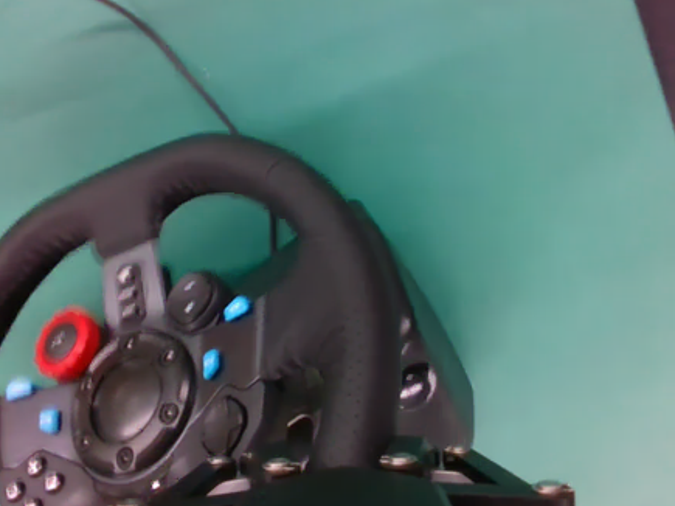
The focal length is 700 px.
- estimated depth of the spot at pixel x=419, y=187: 475 mm.
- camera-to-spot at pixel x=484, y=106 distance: 463 mm.
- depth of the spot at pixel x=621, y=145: 464 mm.
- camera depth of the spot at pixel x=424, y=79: 461 mm.
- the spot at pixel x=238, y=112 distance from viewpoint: 470 mm.
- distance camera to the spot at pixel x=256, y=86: 466 mm.
